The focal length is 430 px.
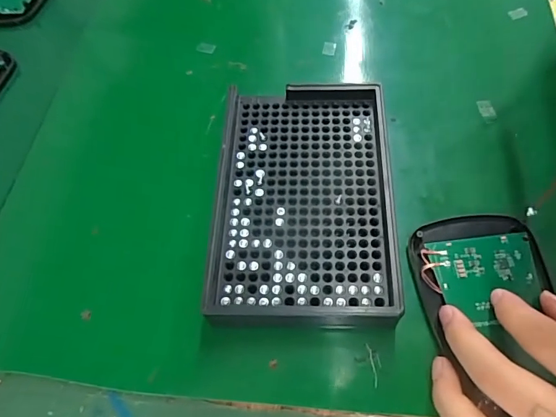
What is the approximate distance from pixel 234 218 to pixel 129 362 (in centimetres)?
8.5

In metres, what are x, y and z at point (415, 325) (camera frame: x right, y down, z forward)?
(0.066, 0.056, 0.203)

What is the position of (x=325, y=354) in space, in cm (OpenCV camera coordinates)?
(2.2, 6.9, 20.4)

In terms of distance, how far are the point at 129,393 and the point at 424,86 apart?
0.247 m

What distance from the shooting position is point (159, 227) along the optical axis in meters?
0.255

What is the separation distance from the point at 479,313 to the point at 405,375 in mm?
46

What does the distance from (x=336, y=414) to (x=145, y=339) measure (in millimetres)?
98

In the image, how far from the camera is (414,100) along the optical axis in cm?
27.5

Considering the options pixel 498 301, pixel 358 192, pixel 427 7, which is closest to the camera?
pixel 498 301

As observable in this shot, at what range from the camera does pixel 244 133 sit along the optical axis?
0.827 feet

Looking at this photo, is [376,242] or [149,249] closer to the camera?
[376,242]

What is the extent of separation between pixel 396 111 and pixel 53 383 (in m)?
0.238

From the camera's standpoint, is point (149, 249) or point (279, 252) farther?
point (149, 249)

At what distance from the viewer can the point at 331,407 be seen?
19.2 cm

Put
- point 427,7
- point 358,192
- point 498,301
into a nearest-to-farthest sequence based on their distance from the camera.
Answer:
point 498,301
point 358,192
point 427,7

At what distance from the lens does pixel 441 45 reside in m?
0.297

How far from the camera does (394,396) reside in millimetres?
192

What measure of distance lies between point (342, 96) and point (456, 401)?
0.172 metres

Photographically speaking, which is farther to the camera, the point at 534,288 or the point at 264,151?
the point at 264,151

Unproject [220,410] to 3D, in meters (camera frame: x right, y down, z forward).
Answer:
(-0.026, 0.091, 0.196)

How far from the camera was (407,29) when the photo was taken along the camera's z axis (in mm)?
305

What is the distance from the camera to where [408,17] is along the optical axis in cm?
31.2

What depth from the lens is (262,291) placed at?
0.206m
